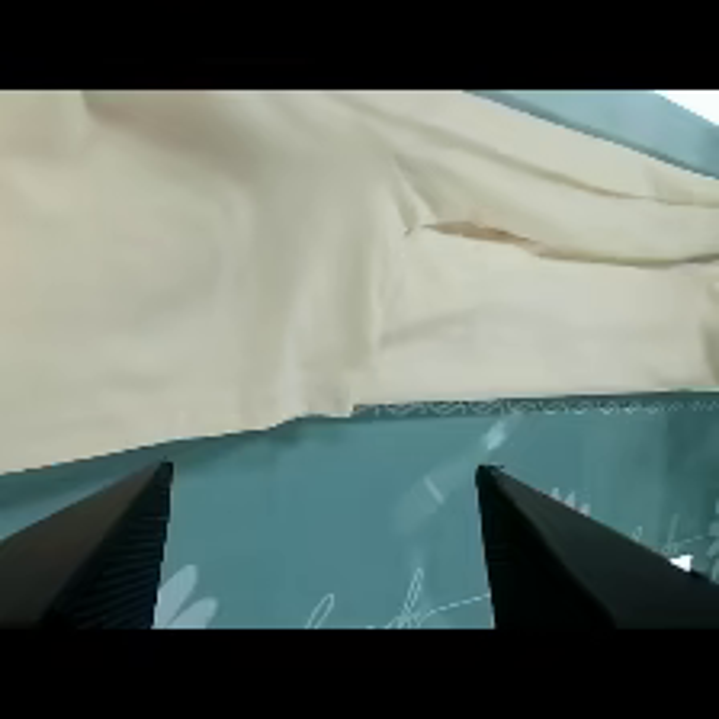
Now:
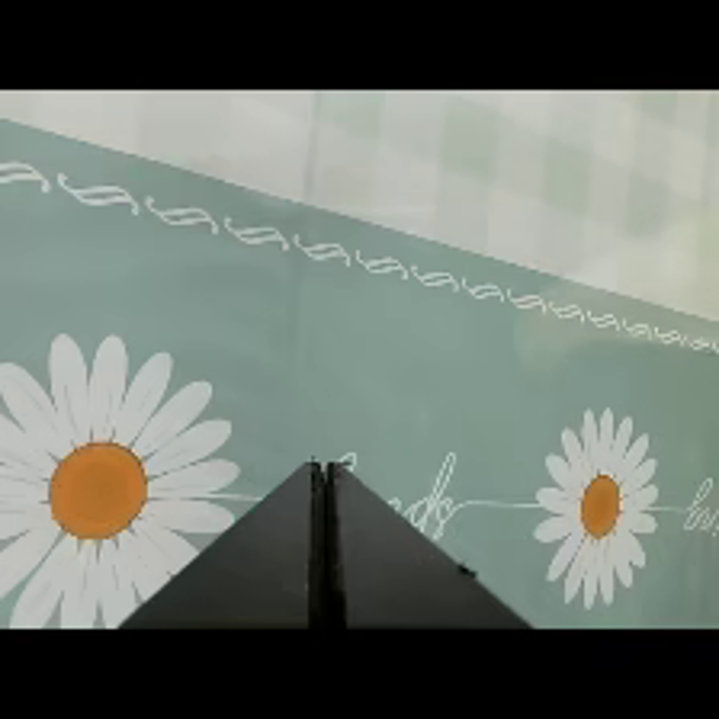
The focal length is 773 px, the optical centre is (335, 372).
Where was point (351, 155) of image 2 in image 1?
[326, 310]
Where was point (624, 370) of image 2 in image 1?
[571, 453]
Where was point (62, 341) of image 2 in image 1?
hidden
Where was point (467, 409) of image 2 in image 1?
[435, 527]
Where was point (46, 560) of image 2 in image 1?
out of view
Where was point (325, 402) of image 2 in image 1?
[308, 556]
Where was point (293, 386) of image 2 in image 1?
[278, 549]
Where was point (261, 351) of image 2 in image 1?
[247, 523]
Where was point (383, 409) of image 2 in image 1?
[360, 547]
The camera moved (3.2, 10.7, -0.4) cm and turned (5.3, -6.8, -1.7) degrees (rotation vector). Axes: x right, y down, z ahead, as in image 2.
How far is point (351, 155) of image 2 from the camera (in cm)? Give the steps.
Same point in image 1: (326, 310)
Lens distortion: small
With the camera's turn undone = (326, 310) rotated by (-5.3, 6.8, 1.7) degrees = (419, 383)
Parallax in y = 383 - 155 = 228 px
Pixels from centre = 383 - 372 = 11 px
Depth = (focal length * move down - pixels from centre * move ahead) / parallax = (773 * 10.7 - 11 * (-0.4)) / 228 = (8271.1 - (-4.4)) / 228 = 8275.5 / 228 = 36.3 cm
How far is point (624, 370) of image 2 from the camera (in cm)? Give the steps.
Same point in image 1: (571, 453)
Lens distortion: small
With the camera's turn undone = (571, 453) rotated by (-5.3, 6.8, 1.7) degrees = (676, 541)
Parallax in y = 541 - 370 = 171 px
Pixels from centre = 541 - 372 = 169 px
Depth = (focal length * move down - pixels from centre * move ahead) / parallax = (773 * 10.7 - 169 * (-0.4)) / 171 = (8271.1 - (-67.6)) / 171 = 8338.7 / 171 = 48.8 cm
